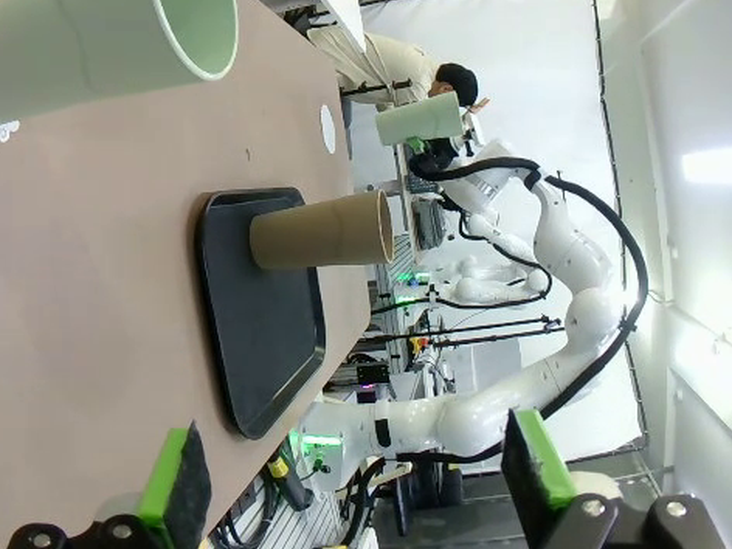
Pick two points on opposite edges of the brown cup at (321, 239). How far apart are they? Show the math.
Physical size ≈ 6.7 cm
Edges: (315, 204), (325, 263)
Size in the image = √((325 − 315)² + (263 − 204)²) = 60 px
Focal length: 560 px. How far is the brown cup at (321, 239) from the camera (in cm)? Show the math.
Distance from the camera = focal length × physical size ÷ size in the image = 560 × 6.7 ÷ 60 = 62.5 cm
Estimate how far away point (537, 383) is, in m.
1.024
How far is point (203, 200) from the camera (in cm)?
55.4
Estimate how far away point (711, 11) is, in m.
2.629
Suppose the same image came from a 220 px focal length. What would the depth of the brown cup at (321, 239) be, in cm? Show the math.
Distance from the camera = focal length × physical size ÷ size in the image = 220 × 6.7 ÷ 60 = 24.6 cm
